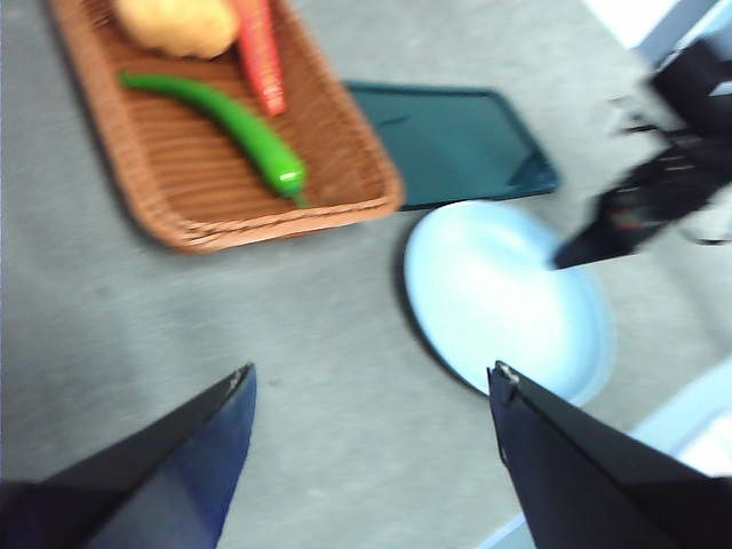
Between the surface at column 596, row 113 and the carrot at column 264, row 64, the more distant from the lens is the surface at column 596, row 113.
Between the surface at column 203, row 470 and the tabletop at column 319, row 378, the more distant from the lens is the tabletop at column 319, row 378.
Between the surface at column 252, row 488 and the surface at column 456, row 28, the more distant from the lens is the surface at column 456, row 28.
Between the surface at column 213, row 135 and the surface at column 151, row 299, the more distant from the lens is the surface at column 213, row 135.
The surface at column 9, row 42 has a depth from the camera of 39.6 centimetres.
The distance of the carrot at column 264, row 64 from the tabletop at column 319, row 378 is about 27.3 centimetres.
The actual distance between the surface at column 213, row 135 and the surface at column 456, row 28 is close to 45.9 centimetres.
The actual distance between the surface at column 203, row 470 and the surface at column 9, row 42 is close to 44.3 centimetres.
